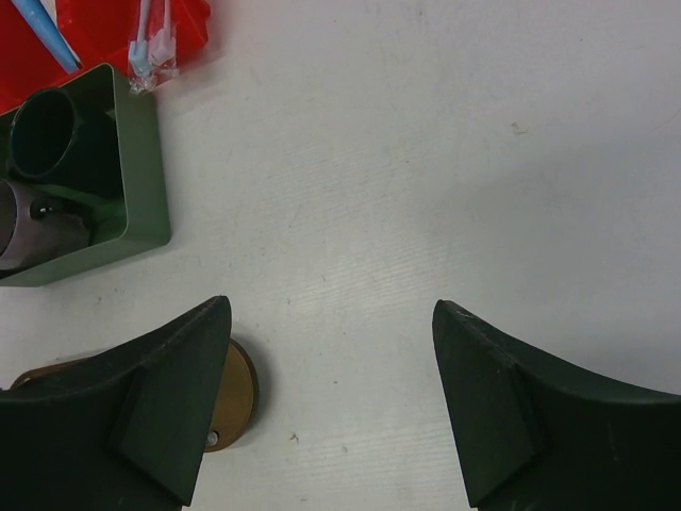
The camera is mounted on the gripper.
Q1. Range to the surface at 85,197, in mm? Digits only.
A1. 421

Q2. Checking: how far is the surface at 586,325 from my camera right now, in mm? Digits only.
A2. 295

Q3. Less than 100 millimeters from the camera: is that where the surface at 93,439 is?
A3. yes

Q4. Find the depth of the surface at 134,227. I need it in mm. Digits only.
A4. 395

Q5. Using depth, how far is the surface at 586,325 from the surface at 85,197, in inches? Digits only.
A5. 18

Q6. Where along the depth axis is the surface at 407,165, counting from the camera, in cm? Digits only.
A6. 35

